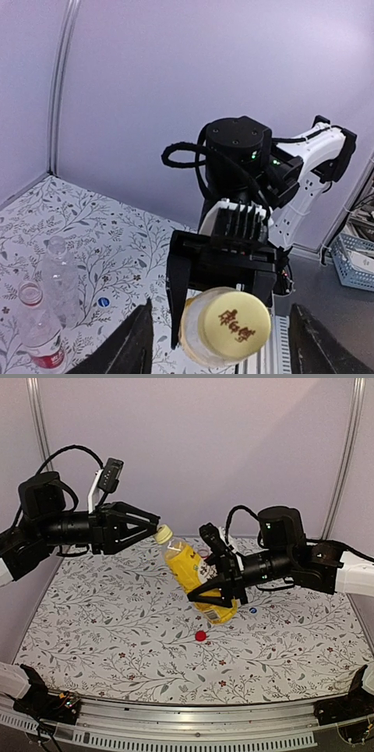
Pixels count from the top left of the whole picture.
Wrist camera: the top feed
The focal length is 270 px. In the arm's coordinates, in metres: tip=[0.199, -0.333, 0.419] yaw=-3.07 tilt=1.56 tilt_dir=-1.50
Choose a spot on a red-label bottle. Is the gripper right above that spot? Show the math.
Red-label bottle: at (40, 335)
Going straight down, the gripper lands at: (212, 331)
Offset right in the image ~ -0.163 m
Offset up in the image ~ 0.079 m
Image right, in the arm's axes = (cos(yaw), sin(yaw)) = (cos(-3.07), sin(-3.07)) = (-0.997, -0.072)
Image up, in the arm's axes = (-sin(yaw), cos(yaw)) = (0.072, -0.997)
Move = offset right * image right + offset up * image up = -0.163 * (-0.997, -0.072) + 0.079 * (0.072, -0.997) = (0.168, -0.067) m
Goal = tip + move = (0.199, -0.333) + (0.168, -0.067) = (0.367, -0.400) m
Distance to move = sqrt(0.168**2 + (-0.067)**2) = 0.181 m
Lined up (within 0.02 m)? 0.181 >= 0.02, so no
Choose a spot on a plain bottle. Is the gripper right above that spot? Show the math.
Plain bottle: at (58, 273)
Going straight down, the gripper lands at: (212, 331)
Offset right in the image ~ -0.180 m
Offset up in the image ~ 0.185 m
Image right, in the arm's axes = (cos(yaw), sin(yaw)) = (cos(-3.07), sin(-3.07)) = (-0.997, -0.072)
Image up, in the arm's axes = (-sin(yaw), cos(yaw)) = (0.072, -0.997)
Move = offset right * image right + offset up * image up = -0.180 * (-0.997, -0.072) + 0.185 * (0.072, -0.997) = (0.193, -0.171) m
Goal = tip + move = (0.199, -0.333) + (0.193, -0.171) = (0.392, -0.504) m
Distance to move = sqrt(0.193**2 + (-0.171)**2) = 0.258 m
Lined up (within 0.02 m)? 0.258 >= 0.02, so no
